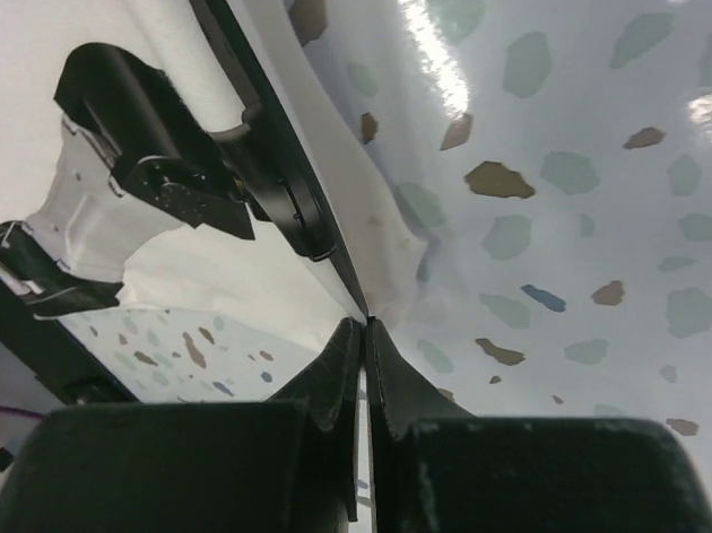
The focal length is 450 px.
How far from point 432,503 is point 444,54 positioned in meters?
0.117

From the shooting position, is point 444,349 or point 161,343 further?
point 161,343

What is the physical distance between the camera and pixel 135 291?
0.748 ft

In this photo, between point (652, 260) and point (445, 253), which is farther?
point (445, 253)

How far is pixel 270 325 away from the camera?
0.703ft

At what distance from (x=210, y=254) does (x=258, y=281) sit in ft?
0.071

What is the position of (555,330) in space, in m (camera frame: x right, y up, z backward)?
(0.072, -0.023, -0.157)

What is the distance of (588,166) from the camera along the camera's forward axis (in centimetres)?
12.0

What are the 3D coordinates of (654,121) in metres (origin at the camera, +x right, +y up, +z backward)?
(0.074, 0.036, -0.108)

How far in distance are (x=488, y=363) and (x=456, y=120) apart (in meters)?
0.101

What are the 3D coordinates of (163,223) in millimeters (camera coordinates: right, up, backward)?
(-74, 17, -172)

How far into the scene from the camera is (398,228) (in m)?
0.157

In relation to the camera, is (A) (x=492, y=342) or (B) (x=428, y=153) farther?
(A) (x=492, y=342)

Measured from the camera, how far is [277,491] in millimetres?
31

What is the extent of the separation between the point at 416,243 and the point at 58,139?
130mm

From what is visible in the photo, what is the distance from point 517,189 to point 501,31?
0.044 meters

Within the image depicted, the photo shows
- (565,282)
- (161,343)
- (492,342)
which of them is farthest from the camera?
(161,343)

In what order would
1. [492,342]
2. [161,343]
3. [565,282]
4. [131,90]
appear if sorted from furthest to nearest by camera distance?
[161,343]
[492,342]
[565,282]
[131,90]

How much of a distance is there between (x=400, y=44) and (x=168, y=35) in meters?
0.062

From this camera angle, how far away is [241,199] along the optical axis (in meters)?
0.139

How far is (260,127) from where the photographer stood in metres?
0.098

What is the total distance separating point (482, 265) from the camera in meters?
0.154

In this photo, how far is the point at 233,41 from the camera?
0.296 ft
